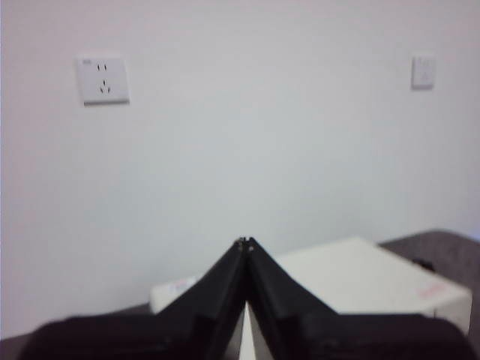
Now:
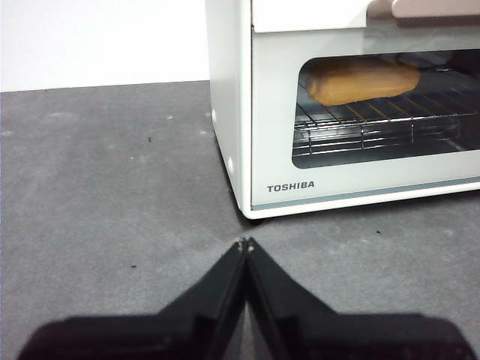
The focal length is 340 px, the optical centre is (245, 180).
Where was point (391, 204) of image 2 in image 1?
out of view
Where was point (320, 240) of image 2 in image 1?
out of view
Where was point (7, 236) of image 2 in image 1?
out of view
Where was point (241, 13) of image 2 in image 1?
out of view
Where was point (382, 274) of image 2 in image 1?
out of view
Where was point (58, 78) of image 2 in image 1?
out of view
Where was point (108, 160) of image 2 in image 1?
out of view
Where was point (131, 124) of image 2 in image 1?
out of view
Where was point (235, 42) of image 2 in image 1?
out of view
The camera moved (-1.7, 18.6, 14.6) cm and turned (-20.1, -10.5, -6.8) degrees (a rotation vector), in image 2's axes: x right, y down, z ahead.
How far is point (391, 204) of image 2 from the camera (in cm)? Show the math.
In image 1: out of view, so can't triangulate
Depth ≈ 34.4 cm
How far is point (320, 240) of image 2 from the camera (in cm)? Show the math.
In image 1: out of view, so can't triangulate
Depth ≈ 30.1 cm
